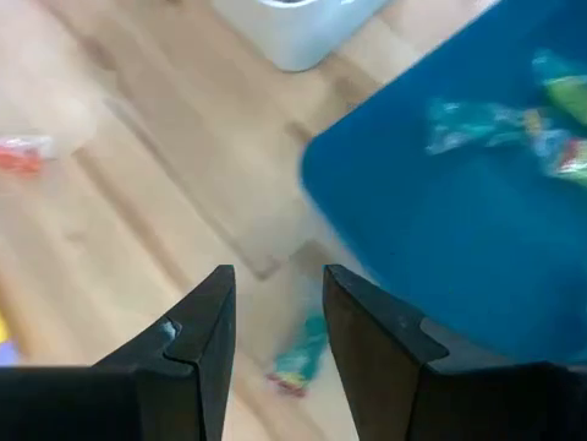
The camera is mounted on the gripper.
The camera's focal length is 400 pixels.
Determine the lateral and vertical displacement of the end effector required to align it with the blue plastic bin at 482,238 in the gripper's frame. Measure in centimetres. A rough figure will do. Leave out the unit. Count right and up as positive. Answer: 13, -4
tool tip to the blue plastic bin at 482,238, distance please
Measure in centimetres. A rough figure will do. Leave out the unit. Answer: 18
